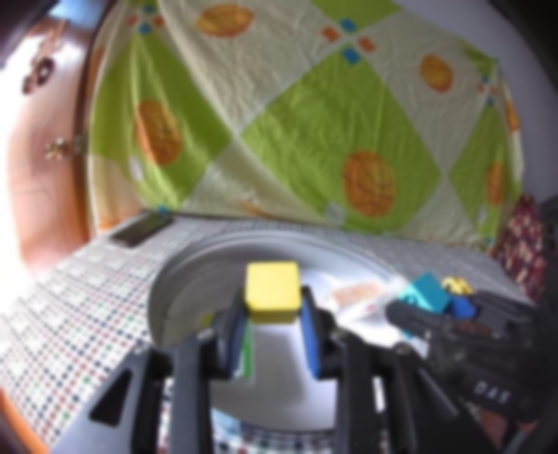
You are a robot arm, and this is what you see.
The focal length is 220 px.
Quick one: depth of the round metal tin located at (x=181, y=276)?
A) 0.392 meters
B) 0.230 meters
B
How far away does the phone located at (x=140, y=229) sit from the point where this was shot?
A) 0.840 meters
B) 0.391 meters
B
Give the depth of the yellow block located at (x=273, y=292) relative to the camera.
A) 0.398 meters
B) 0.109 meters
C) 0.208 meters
B
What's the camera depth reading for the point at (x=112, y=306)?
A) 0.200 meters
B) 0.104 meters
A
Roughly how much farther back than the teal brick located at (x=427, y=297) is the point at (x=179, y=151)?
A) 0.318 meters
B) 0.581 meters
A
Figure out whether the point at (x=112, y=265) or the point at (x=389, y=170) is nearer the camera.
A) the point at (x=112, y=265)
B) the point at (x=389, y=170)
A
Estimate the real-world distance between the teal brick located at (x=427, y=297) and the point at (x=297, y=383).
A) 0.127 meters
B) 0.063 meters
A
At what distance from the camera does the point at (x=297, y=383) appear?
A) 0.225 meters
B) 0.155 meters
B
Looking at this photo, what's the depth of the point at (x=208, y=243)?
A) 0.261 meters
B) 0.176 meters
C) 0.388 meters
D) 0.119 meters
A
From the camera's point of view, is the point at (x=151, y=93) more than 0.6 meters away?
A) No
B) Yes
A
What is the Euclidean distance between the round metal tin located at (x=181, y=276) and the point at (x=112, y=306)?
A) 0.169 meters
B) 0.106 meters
B
